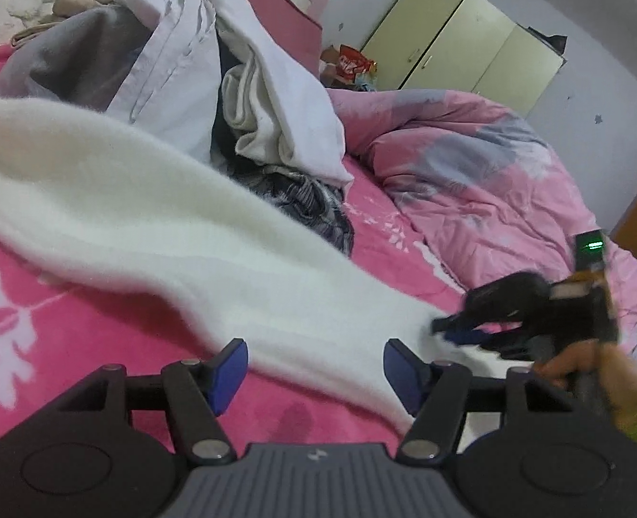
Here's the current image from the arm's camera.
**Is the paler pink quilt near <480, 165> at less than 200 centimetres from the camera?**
Yes

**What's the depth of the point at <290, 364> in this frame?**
18.6 centimetres

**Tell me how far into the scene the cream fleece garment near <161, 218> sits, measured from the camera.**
20.1 centimetres

